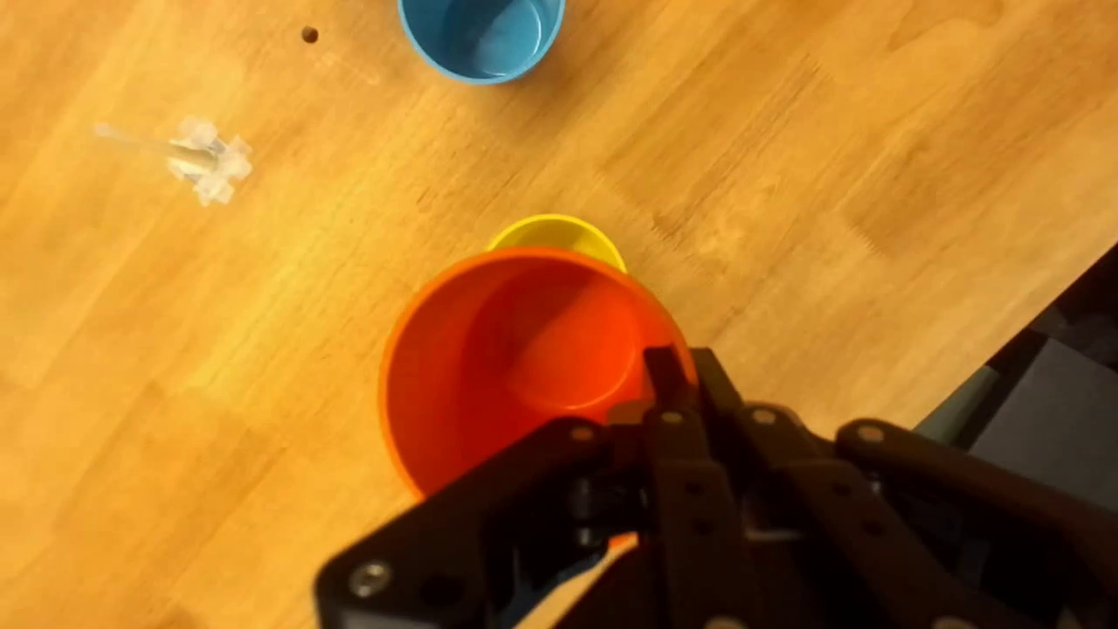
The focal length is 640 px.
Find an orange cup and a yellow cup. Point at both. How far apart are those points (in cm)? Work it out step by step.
Orange cup: pixel (521, 337), depth ≈ 22.5 cm
Yellow cup: pixel (545, 230), depth ≈ 37.6 cm
Difference in the image plane ≈ 5.9 cm
Depth difference = 37.6 - 22.5 = 15.1 cm
Total distance = √(difference in the image plane² + depth difference²) = √(5.9² + 15.1²) = 16.2 cm
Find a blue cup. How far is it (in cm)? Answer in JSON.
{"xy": [483, 40], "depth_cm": 37.4}
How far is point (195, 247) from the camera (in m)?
0.405
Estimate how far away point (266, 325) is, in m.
0.416
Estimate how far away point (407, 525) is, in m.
0.095
